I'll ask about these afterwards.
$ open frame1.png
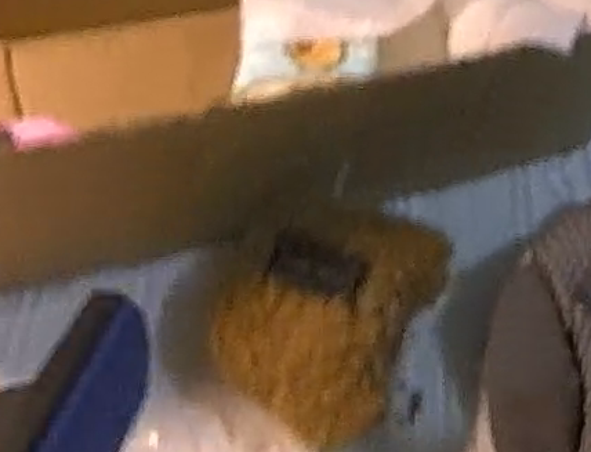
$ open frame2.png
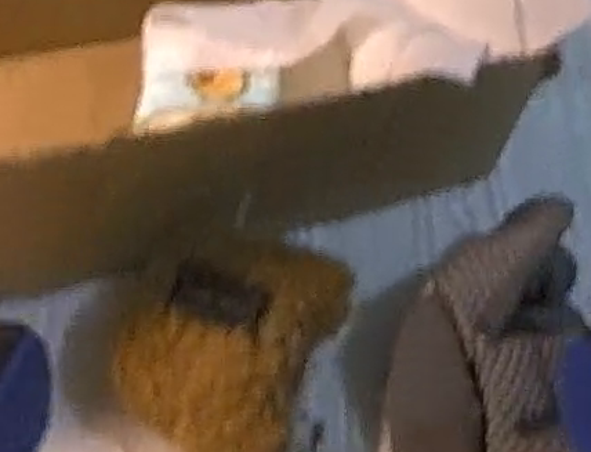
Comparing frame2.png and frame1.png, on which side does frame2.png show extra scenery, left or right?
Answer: right
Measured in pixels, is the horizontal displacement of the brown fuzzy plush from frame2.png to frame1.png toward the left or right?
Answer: right
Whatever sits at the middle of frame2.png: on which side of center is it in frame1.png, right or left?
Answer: right
